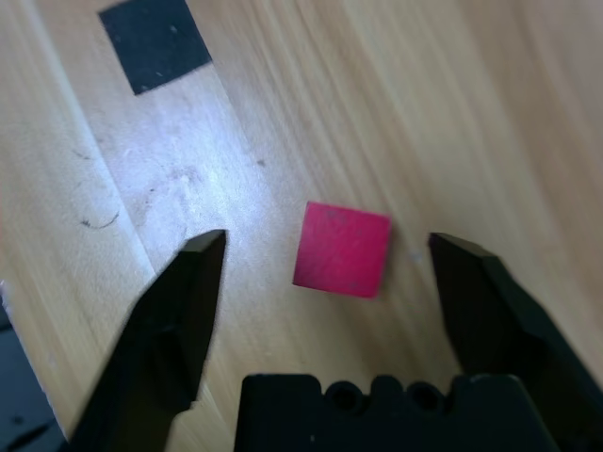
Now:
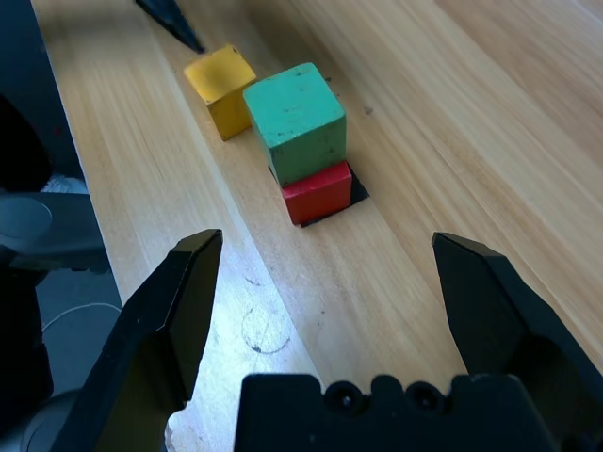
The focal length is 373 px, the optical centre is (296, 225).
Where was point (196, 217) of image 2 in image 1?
[15, 75]
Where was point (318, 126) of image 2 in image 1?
out of view
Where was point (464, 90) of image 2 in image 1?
out of view
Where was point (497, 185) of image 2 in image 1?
[356, 54]
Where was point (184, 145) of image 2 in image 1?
out of view
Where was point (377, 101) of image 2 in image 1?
out of view
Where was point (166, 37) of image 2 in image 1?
out of view
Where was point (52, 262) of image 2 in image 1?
out of view
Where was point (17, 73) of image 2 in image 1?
out of view
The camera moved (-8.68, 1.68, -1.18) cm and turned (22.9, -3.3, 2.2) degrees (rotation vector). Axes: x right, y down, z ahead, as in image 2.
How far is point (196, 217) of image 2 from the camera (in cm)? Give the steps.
In image 1: (15, 75)
Lens distortion: small
Corrected for the turn = (15, 75) rotated by (-22.9, 3.3, -2.2) degrees = (62, 243)
Parallax in x = 62 - 196 = -134 px
Pixels from centre = 62 - 296 = -234 px
Depth = (focal length * move right - pixels from centre * move ahead) / parallax = (373 * (-8.68) - (-234) * (-1.18)) / (-134) = (-3237.64 - 276.12) / (-134) = -3513.76 / (-134) = 26.2 cm
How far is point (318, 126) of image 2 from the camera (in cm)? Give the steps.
In image 1: out of view, so can't triangulate
Depth: about 18.1 cm
